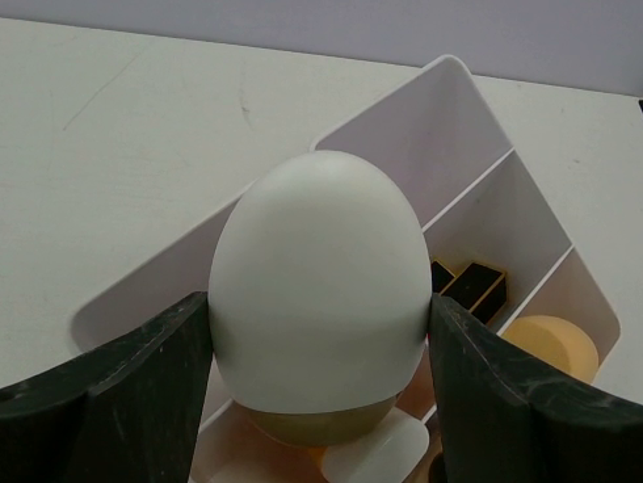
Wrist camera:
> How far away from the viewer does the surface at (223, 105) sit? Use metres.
approx. 0.372 metres
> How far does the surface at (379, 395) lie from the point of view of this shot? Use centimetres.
approx. 13.9 centimetres
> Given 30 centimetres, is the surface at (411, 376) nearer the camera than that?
yes
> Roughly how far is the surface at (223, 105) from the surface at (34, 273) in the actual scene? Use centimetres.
approx. 16.7 centimetres
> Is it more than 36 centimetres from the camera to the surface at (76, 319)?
no
